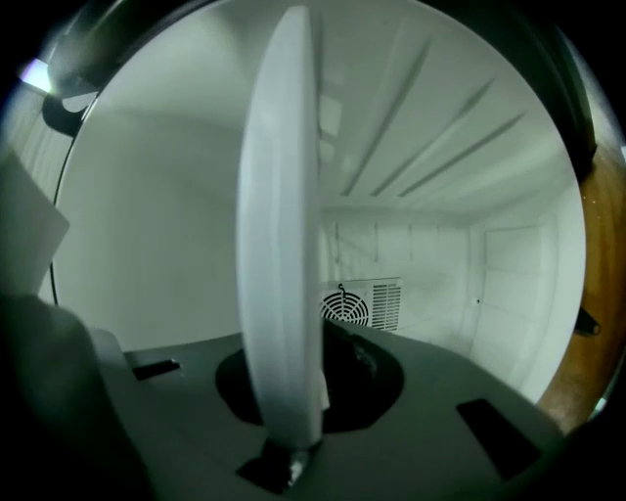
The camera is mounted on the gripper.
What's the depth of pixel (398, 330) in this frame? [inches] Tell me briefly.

The range from the camera to pixel (398, 330) is 8.0 in.

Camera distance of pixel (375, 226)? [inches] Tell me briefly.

The distance from the camera to pixel (375, 226) is 8.2 in.

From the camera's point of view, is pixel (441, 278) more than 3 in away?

yes

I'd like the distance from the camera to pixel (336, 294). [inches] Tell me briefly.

Pixel (336, 294) sits 8.2 in from the camera.

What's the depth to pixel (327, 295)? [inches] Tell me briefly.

From the lens, pixel (327, 295) is about 8.2 in away.

